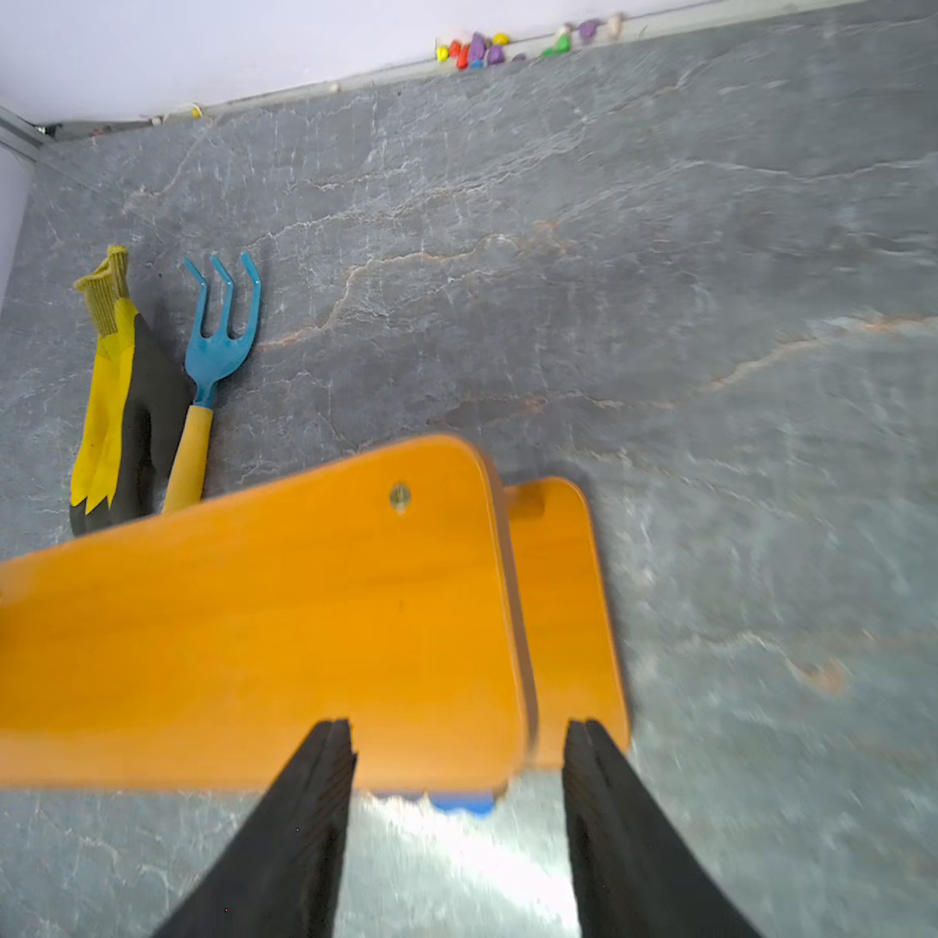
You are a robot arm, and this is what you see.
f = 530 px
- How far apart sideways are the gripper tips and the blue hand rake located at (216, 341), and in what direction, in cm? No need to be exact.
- Left by 19 centimetres.
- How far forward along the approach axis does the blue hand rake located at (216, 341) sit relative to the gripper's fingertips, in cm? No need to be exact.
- Approximately 35 centimetres.
